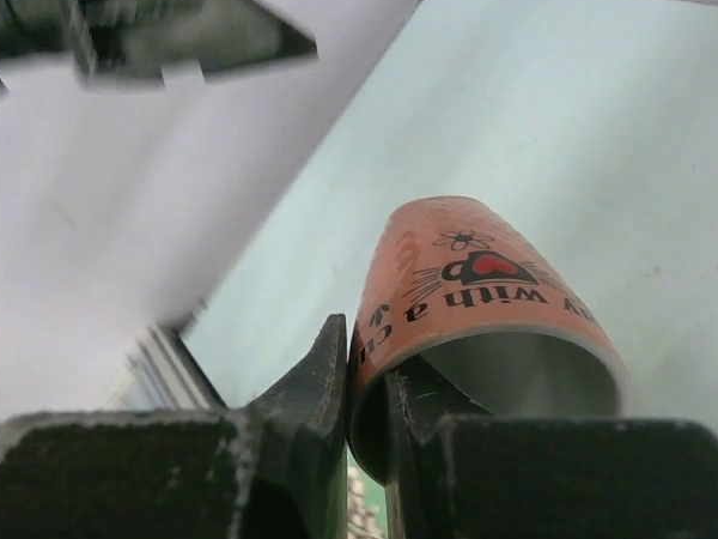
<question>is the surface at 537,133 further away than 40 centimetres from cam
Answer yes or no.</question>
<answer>yes</answer>
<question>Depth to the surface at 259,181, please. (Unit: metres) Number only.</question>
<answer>0.774</answer>
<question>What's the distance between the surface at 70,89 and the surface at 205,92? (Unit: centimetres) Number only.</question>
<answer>16.3</answer>
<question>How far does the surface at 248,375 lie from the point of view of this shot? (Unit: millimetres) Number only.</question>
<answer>649</answer>
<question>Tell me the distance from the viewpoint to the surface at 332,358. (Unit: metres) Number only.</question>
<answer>0.104</answer>
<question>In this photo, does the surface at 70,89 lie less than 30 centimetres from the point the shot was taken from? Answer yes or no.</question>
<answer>no</answer>
